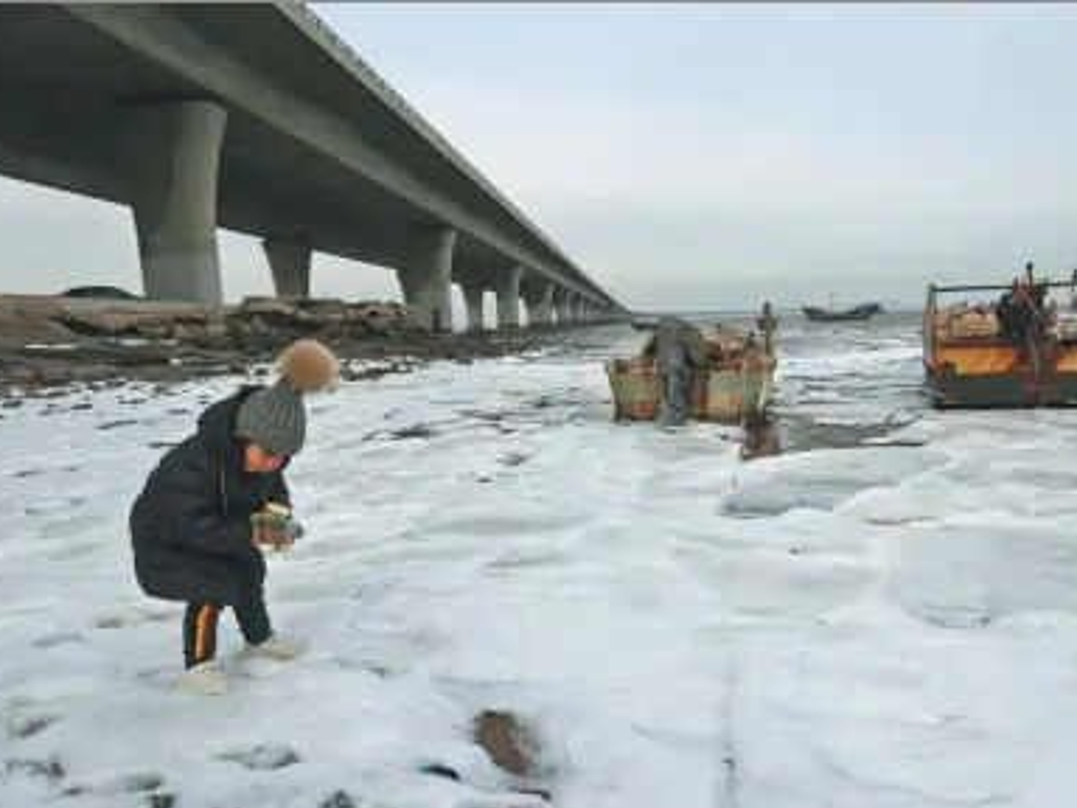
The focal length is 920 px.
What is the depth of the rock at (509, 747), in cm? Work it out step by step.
Opposite edges: (477, 713), (532, 771)
Real size: about 25.6 cm
Size in pixels = sqrt((532 - 477)^2 + (771 - 713)^2) = 80 px
Depth = focal length * real size / size in pixels = 920 * 25.6 / 80 = 294.4 cm
